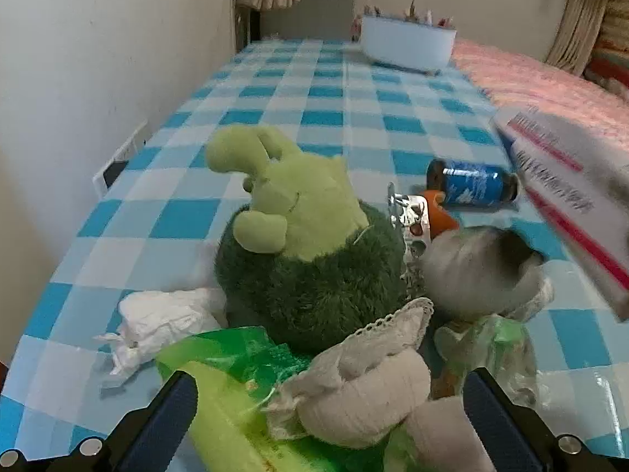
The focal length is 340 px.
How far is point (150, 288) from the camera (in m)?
0.233
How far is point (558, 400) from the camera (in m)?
0.187
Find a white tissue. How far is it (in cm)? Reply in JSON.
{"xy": [157, 320], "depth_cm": 17.8}
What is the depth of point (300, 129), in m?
0.400
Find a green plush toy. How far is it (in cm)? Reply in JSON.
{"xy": [307, 262], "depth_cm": 16.3}
